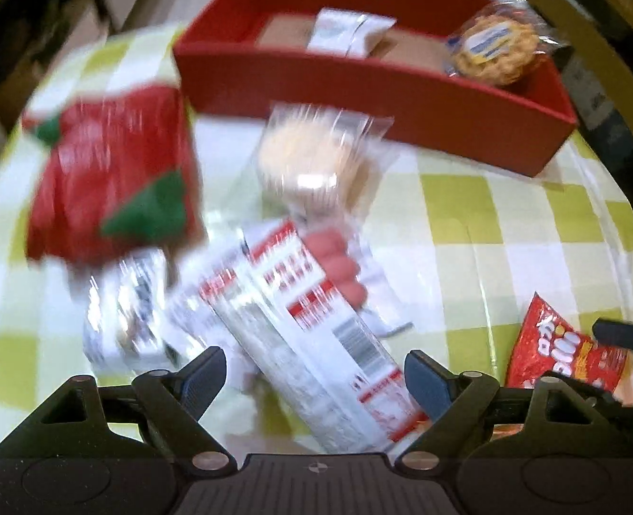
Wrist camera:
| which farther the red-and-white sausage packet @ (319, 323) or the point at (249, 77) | the point at (249, 77) |
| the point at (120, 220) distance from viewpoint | 17.6 cm |
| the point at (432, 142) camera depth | 24.1 cm |
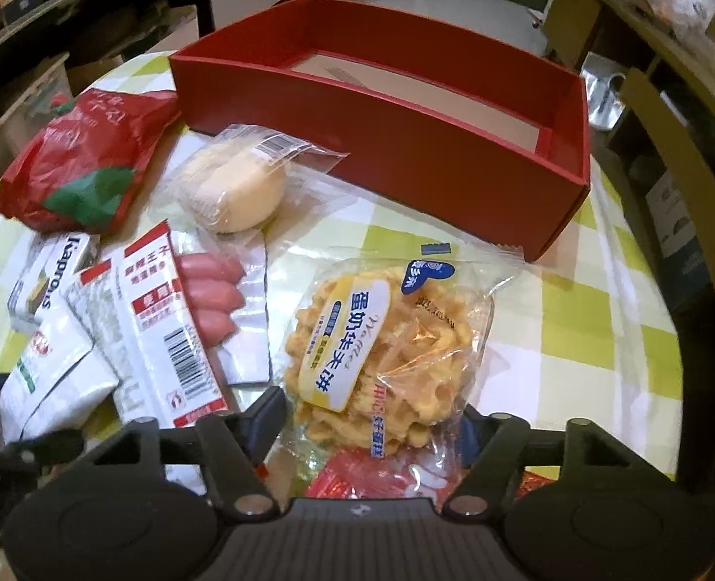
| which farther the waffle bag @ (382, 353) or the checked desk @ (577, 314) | the checked desk |
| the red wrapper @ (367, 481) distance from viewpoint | 12.0 cm |
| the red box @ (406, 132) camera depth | 17.8 cm |
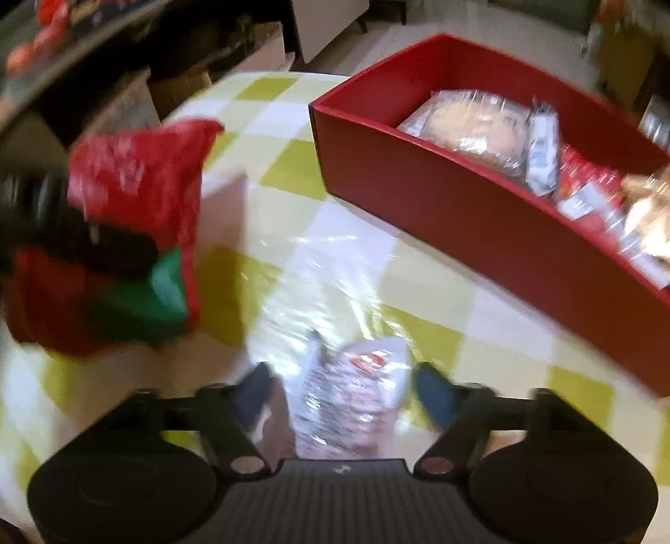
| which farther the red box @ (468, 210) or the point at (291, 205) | the point at (291, 205) |
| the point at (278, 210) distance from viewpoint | 21.0 cm |
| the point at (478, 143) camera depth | 14.6 cm |
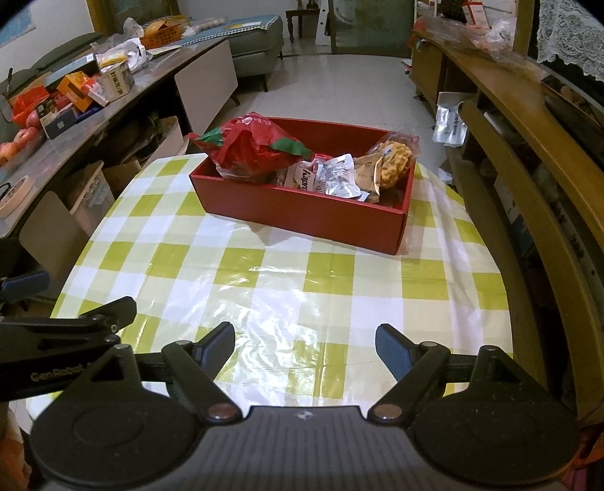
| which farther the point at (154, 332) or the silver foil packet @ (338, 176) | the silver foil packet @ (338, 176) |
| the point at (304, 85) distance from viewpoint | 136.4 cm |
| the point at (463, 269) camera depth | 32.0 cm |
